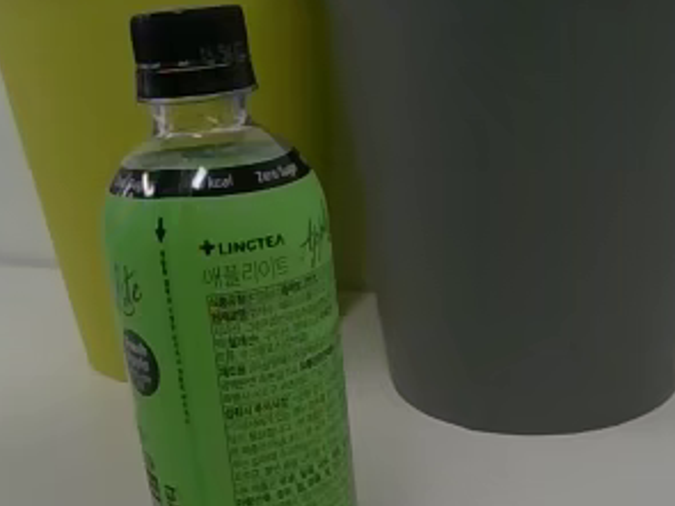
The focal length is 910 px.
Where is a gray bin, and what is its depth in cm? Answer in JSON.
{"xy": [534, 156], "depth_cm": 37.3}
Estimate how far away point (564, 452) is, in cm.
41.2
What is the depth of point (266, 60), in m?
0.461
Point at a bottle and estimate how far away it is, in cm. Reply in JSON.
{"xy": [223, 273], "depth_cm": 22.7}
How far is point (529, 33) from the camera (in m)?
0.348
